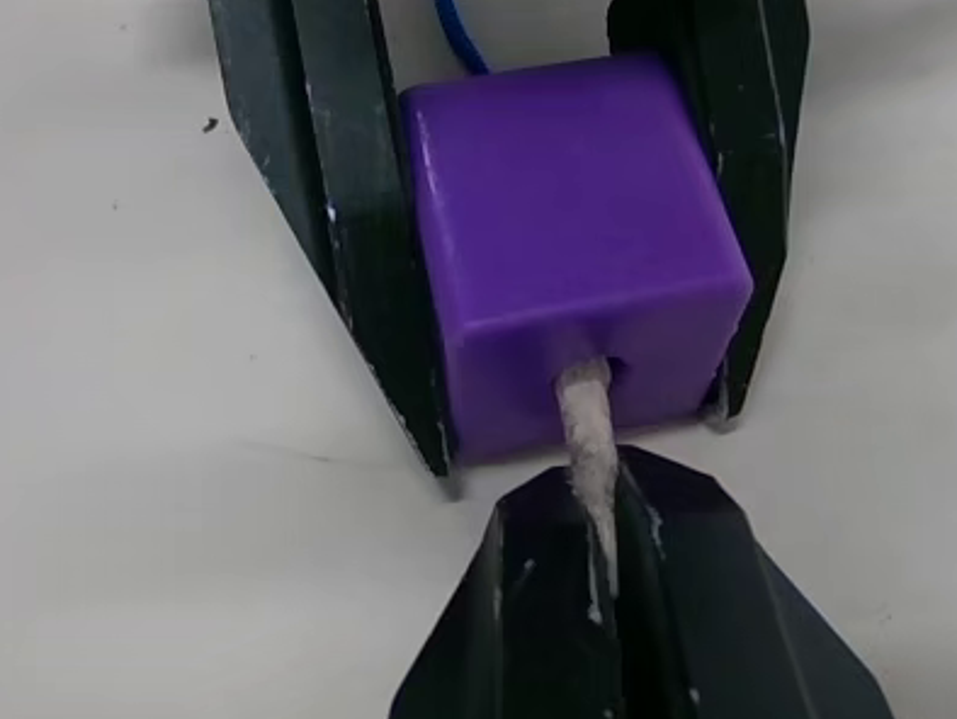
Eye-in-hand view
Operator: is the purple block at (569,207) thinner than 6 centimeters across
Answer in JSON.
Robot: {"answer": true}
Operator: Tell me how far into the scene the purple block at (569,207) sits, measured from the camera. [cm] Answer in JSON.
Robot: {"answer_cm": 9.4}
